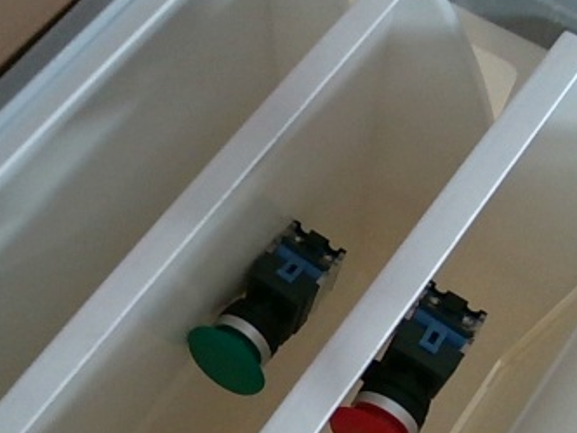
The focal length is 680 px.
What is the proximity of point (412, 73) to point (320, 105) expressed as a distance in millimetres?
51

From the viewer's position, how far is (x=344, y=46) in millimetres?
228

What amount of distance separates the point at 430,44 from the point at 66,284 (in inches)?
6.70

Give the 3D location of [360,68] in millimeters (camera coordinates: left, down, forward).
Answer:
(-25, -52, 242)

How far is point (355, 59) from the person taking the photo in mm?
234

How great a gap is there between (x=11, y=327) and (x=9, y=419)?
3.43 inches

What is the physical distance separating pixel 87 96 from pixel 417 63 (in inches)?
4.81

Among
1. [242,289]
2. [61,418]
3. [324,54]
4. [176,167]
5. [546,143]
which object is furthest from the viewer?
[176,167]

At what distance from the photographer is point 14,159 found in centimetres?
21.9

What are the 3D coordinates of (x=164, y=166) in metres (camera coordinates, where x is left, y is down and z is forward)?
(0.053, -0.021, 0.284)

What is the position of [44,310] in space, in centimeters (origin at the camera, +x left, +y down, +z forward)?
(10.0, 3.8, 26.9)

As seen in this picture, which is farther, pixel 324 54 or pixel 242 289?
pixel 242 289

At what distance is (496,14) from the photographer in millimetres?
236

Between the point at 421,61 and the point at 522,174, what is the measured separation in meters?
0.058

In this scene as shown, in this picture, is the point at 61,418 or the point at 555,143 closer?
the point at 61,418

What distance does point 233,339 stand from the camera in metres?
0.250

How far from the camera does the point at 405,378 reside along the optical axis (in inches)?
9.76

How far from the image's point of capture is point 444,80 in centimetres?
25.9

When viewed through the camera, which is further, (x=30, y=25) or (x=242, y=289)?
(x=242, y=289)

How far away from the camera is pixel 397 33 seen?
0.825 feet

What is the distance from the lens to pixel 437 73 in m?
0.258

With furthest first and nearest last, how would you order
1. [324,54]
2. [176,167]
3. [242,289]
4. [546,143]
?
[176,167] → [242,289] → [546,143] → [324,54]
